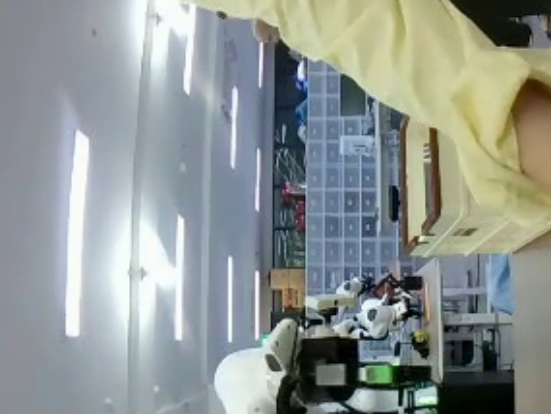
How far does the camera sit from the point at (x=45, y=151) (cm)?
271.3 centimetres
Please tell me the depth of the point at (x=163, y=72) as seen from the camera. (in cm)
384.4 centimetres
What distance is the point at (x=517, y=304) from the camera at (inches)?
44.7 inches
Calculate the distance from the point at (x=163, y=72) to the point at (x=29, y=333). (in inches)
70.9 inches
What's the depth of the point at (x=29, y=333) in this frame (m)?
2.549 metres
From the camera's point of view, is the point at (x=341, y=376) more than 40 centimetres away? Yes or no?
yes
